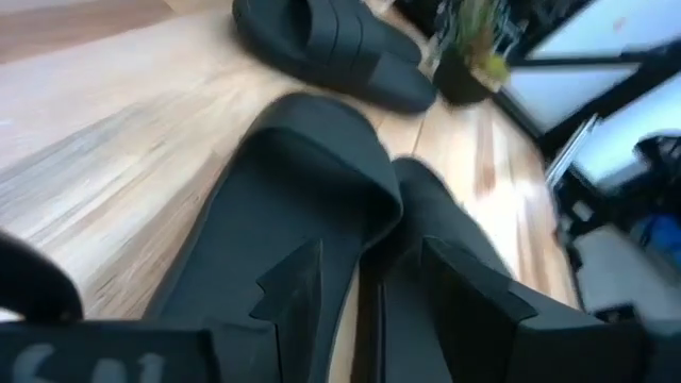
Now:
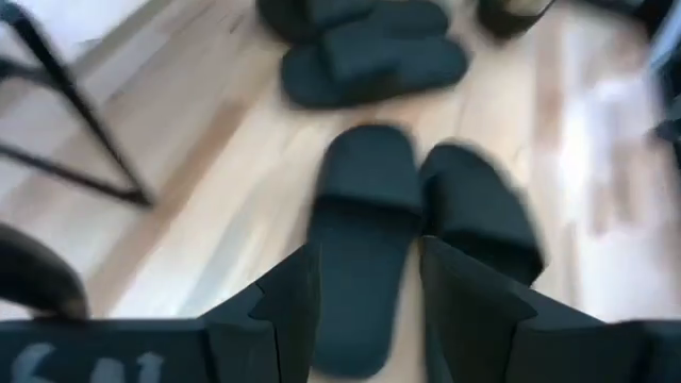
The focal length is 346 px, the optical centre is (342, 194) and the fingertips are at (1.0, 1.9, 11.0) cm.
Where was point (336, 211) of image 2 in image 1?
[267, 173]
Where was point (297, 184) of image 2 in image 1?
[215, 128]
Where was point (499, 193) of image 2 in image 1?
[470, 223]
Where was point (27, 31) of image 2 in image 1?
out of view
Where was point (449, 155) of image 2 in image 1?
[417, 169]
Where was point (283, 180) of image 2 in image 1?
[197, 114]
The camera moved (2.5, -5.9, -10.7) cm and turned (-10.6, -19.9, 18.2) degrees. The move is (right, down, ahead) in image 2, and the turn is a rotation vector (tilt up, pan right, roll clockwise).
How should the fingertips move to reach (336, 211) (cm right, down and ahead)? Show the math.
Same point in image 1: (267, 173)
Lens distortion: small
Corrected for the turn = (267, 173) rotated by (10.6, 19.9, -18.2) degrees = (373, 114)
Parallax in y = 114 - 211 = -97 px
Pixels from centre = 114 - 194 = -80 px
Depth = (focal length · move down - pixels from centre · move ahead) / parallax = (346 · (-5.9) - (-80) · (-10.7)) / (-97) = (-2041.4 - 856) / (-97) = -2897.4 / (-97) = 29.9 cm
Right of the camera = (x - centre x) · depth / focal length = (336 - 342) · 29.9 / 346 = -0.5 cm
Down from the camera = (y - centre y) · depth / focal length = (211 - 194) · 29.9 / 346 = 1.5 cm
Offset = (right, down, depth) - fingertips = (-0.5, 1.5, 29.9) - (1.0, 1.9, 11.0) = (-1.5, -0.4, 18.9) cm
Would closing now pinch that exact spot? no
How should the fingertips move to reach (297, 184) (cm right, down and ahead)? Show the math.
Same point in image 1: (215, 128)
Lens distortion: small
Corrected for the turn = (215, 128) rotated by (10.6, 19.9, -18.2) degrees = (313, 90)
Parallax in y = 90 - 184 = -94 px
Pixels from centre = 90 - 194 = -104 px
Depth = (focal length · move down - pixels from centre · move ahead) / parallax = (346 · (-5.9) - (-104) · (-10.7)) / (-94) = (-2041.4 - 1112.8) / (-94) = -3154.2 / (-94) = 33.6 cm
Right of the camera = (x - centre x) · depth / focal length = (297 - 342) · 33.6 / 346 = -4.4 cm
Down from the camera = (y - centre y) · depth / focal length = (184 - 194) · 33.6 / 346 = -1.0 cm
Offset = (right, down, depth) - fingertips = (-4.4, -1.0, 33.6) - (1.0, 1.9, 11.0) = (-5.4, -2.9, 22.6) cm
Would closing now pinch that exact spot? no
